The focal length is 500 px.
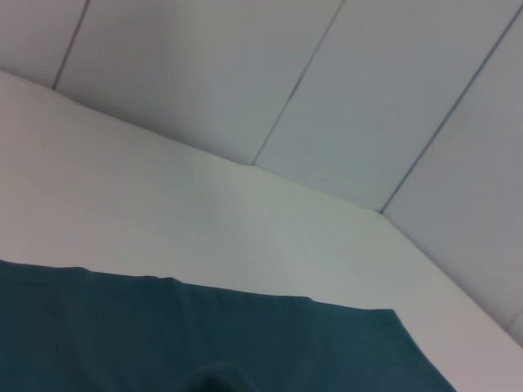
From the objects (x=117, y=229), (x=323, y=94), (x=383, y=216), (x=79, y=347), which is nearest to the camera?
(x=79, y=347)

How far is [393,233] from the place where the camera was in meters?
1.10

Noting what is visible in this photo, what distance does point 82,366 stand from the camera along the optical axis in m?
0.35

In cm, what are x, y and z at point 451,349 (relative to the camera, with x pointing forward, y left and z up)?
(70.9, -27.6, -21.3)

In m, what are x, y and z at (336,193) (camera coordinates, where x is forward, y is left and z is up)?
(1.128, -0.182, 0.015)

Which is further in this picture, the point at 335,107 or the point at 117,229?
the point at 335,107

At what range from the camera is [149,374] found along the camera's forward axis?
1.234ft

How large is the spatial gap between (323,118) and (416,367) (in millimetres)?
559

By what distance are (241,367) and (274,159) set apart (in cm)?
63.6

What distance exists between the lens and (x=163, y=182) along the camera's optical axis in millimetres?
710

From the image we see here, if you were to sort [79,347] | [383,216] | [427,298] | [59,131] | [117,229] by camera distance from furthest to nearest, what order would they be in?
1. [383,216]
2. [427,298]
3. [59,131]
4. [117,229]
5. [79,347]

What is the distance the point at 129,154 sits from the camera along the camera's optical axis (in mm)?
739

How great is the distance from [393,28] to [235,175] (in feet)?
1.38

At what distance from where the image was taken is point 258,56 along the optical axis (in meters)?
0.90

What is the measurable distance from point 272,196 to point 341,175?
0.27 meters

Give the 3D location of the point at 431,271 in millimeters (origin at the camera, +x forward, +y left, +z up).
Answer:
(994, -347, -143)

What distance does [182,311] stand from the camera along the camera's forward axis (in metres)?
0.46

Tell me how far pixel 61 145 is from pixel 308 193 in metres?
0.54

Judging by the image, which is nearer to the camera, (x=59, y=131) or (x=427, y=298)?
(x=59, y=131)

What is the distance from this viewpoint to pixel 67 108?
2.538ft

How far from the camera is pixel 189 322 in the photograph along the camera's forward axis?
452mm

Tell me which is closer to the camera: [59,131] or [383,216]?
[59,131]

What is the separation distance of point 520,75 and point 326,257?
595 millimetres
